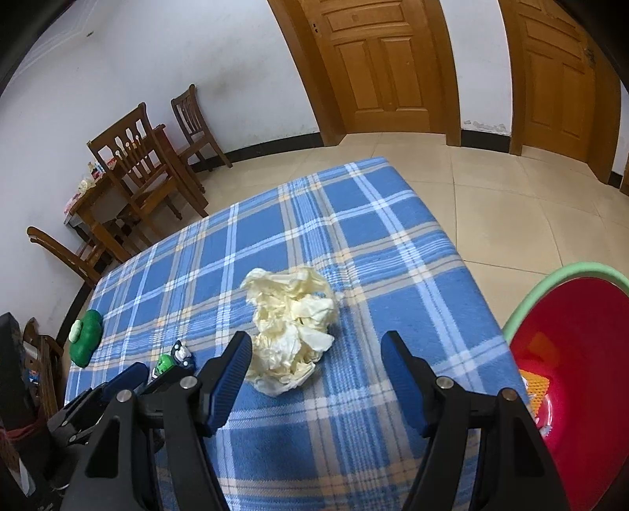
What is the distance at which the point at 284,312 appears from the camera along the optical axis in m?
0.132

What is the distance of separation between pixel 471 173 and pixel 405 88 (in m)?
0.775

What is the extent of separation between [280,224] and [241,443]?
0.643ft

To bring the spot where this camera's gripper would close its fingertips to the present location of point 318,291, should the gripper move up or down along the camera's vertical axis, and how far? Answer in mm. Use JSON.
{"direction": "up", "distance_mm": 26}

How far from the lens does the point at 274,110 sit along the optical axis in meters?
1.524

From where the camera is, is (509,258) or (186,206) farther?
(186,206)

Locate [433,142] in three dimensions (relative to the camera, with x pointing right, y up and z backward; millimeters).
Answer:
(789, 868, -1297)

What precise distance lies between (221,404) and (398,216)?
0.186 meters

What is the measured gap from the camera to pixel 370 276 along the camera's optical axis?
165 mm

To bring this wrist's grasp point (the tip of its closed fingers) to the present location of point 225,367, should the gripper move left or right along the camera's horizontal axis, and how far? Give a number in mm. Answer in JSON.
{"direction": "left", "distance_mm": 36}

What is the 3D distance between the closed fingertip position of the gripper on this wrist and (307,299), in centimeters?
2.3

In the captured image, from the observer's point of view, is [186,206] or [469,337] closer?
[469,337]

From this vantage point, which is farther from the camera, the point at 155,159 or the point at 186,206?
the point at 186,206

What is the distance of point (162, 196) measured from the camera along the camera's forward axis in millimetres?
1200

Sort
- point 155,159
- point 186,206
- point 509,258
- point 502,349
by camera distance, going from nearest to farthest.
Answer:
point 502,349, point 509,258, point 155,159, point 186,206

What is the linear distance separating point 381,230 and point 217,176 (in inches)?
89.13

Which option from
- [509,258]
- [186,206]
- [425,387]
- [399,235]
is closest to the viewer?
[425,387]

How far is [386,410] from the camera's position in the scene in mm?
110

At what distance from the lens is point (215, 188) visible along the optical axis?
6.067ft

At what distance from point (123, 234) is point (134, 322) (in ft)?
5.054

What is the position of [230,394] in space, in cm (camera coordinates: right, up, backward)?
(-3.3, -4.8, -8.3)

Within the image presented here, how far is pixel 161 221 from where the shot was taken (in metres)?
1.861

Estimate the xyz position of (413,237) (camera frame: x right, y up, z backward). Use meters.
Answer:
(0.076, 0.027, -0.174)

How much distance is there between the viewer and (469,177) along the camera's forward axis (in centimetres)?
100.6

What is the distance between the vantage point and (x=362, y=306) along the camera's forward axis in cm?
15.4

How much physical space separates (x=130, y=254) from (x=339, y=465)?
1626 millimetres

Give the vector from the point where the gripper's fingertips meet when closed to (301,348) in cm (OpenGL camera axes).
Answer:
(-0.8, -0.4, 0.5)
